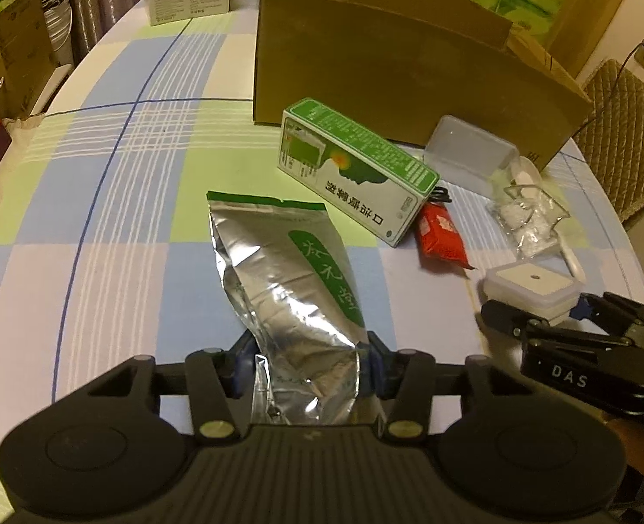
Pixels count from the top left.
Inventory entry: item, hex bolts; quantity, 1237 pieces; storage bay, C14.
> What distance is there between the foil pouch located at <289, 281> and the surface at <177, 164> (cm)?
~16.8 centimetres
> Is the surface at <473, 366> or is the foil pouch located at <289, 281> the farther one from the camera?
The foil pouch located at <289, 281>
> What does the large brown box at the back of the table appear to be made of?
Cardboard
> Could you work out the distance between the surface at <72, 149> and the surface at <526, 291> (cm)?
~39.2 centimetres
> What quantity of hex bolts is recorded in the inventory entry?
1237 pieces
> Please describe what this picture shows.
A black gripper is positioned around a silver pouch on a table with a checked cloth, with boxes, a red packet, clear plastic items and another black device nearby.
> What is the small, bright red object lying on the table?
A small red packet
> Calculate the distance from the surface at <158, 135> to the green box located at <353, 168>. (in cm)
~18.1 centimetres
